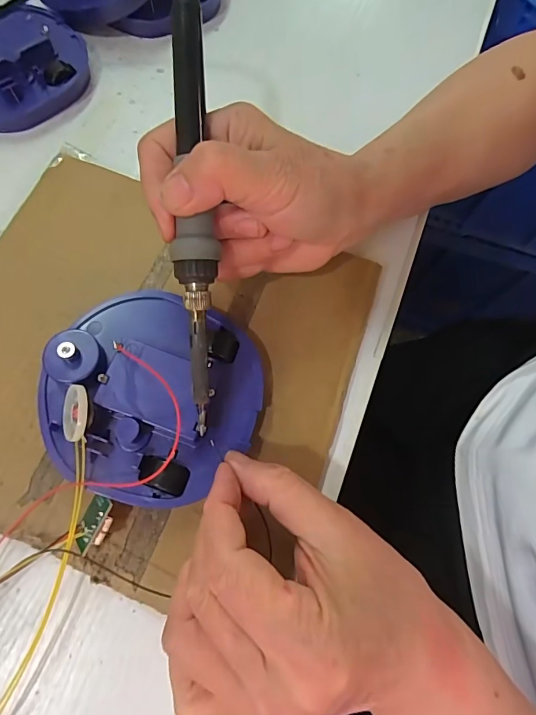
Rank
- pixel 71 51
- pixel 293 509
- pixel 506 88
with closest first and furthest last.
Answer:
pixel 293 509
pixel 506 88
pixel 71 51

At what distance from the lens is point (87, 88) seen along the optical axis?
0.988ft

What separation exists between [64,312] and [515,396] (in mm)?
315

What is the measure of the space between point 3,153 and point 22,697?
1.025ft

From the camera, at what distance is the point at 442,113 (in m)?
0.25

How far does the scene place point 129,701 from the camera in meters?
0.20

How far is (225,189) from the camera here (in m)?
0.17

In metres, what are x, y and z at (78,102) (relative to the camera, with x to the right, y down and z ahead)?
(-0.138, -0.185, 0.296)

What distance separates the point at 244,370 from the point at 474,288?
74.6cm

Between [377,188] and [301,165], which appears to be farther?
[377,188]

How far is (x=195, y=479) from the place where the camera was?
0.691 ft

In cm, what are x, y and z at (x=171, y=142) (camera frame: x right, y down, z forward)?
(-4.4, -9.8, 18.8)

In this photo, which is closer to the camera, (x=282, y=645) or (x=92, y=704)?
(x=282, y=645)

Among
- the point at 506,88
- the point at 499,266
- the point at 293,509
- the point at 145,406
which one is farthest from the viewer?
the point at 499,266

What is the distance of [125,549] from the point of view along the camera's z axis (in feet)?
0.69

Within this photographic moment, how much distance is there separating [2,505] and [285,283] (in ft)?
0.63

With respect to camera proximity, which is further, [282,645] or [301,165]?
[301,165]

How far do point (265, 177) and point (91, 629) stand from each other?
8.61 inches

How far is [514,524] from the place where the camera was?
28.4cm

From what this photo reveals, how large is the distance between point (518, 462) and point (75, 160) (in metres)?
0.35

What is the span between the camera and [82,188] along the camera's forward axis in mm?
267

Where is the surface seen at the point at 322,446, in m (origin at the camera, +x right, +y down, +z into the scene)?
(0.028, 0.046, 0.237)

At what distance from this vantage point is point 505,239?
2.410 ft
